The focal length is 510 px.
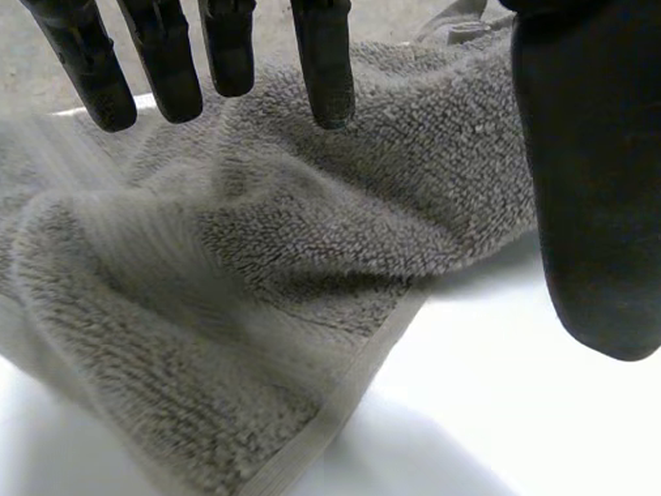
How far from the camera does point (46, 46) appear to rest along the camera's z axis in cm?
58.3

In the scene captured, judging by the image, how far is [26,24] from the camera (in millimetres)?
566

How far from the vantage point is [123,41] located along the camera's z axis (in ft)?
2.051

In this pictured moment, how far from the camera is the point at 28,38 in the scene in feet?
1.873

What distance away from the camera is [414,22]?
0.859 m

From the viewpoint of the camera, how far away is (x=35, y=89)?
1.947ft

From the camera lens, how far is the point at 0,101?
1.896ft
